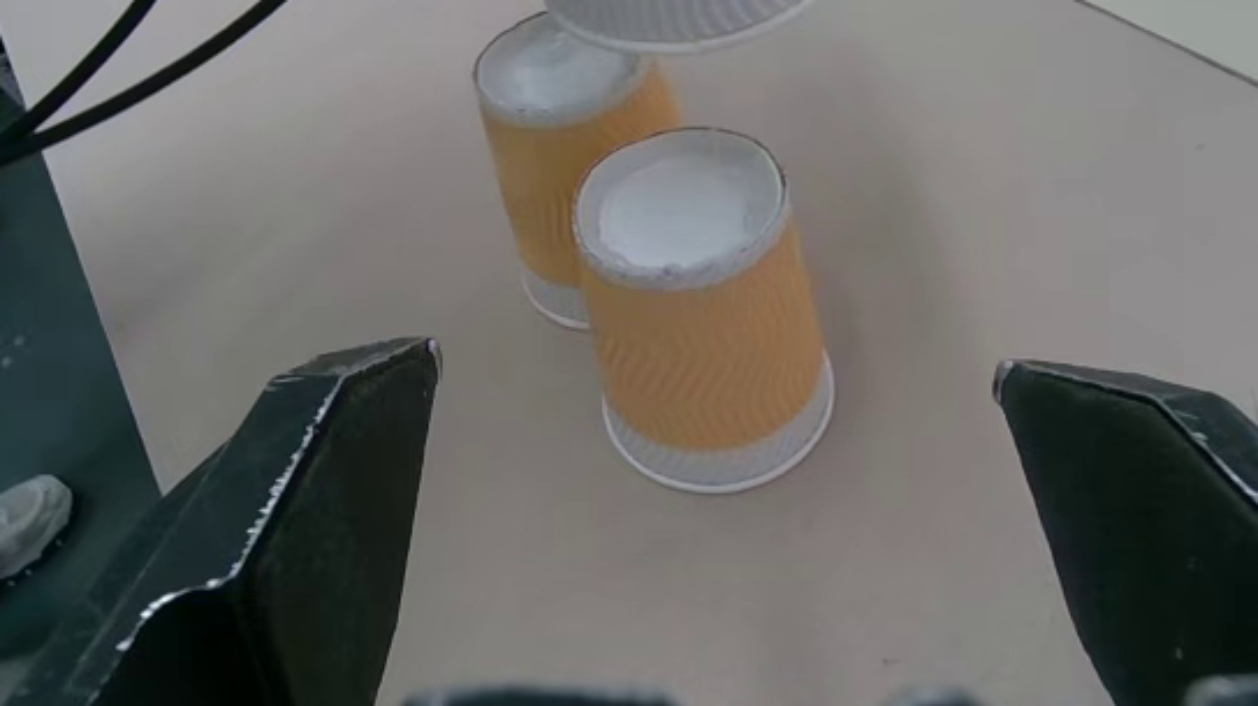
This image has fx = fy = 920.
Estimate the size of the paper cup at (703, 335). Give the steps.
Physical span ≈ 10.2 cm
Edges: (656, 138), (741, 489)
Apparent span = √((741 − 656)² + (489 − 138)²) = 361 px
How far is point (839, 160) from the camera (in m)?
0.339
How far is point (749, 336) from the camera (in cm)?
22.3
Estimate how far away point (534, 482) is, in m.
0.276
